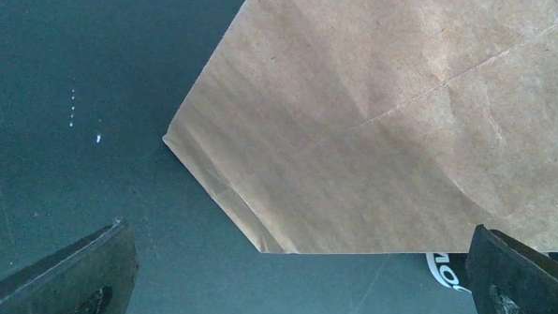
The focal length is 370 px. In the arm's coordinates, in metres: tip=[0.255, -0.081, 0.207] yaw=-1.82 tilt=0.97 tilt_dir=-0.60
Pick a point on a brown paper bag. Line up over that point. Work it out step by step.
Brown paper bag: at (396, 95)
Going straight down, the gripper lands at: (178, 274)
Gap right in the image: about 0.028 m
Gap up in the image: about 0.047 m
Image right, in the arm's axes = (cos(yaw), sin(yaw)) = (cos(-1.82), sin(-1.82)) = (-0.247, -0.969)
Image up, in the arm's axes = (-sin(yaw), cos(yaw)) = (0.969, -0.247)
Move = gap right * image right + gap up * image up = 0.028 * (-0.247, -0.969) + 0.047 * (0.969, -0.247) = (0.039, -0.039) m
New position = tip + move = (0.255, -0.081) + (0.039, -0.039) = (0.294, -0.120) m
Length of the move = sqrt(0.039^2 + (-0.039)^2) = 0.055 m
Already lined up (within 0.02 m)? 0.055 >= 0.02, so no
